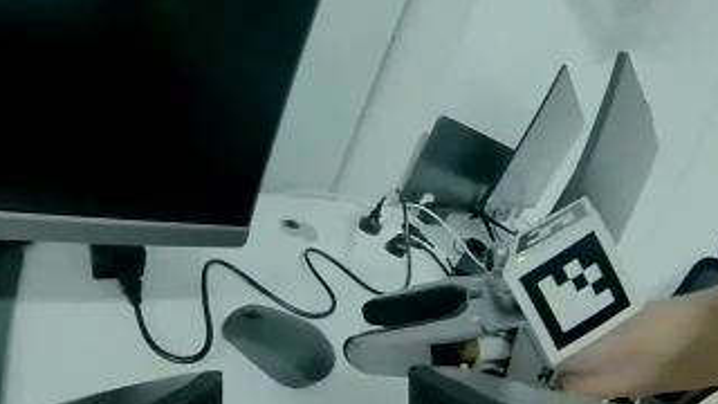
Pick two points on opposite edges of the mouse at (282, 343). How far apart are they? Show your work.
Physical size ≈ 10.8 cm
Endpoints: (238, 307), (324, 378)
Size in the image = √((324 - 238)² + (378 - 307)²) = 112 px
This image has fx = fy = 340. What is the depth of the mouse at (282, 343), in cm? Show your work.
Depth = focal length · physical size / size in the image = 340 · 10.8 / 112 = 32.8 cm
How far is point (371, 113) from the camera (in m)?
0.94
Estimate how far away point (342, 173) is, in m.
1.02
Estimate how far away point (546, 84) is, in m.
1.00
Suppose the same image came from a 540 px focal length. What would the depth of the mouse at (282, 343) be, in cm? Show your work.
Depth = focal length · physical size / size in the image = 540 · 10.8 / 112 = 52.1 cm
